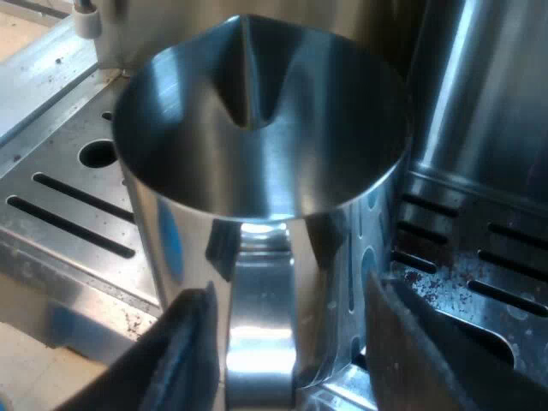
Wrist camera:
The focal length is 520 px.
Quick one: point (427, 182) nearer the lens than point (307, 228)? True or false?

False.

Is it point (271, 31) or point (69, 161) that's closer to the camera?

Point (271, 31).

How far is point (56, 298) from me, looking through this camera? I need it in centimetres.

20.4 cm.

Checking: how far is point (495, 221) from my camera right now? I need it in centimetres.

22.5 cm.

How far is point (169, 20) from where the picture was taken? I need it in centimetres.

25.1 cm.

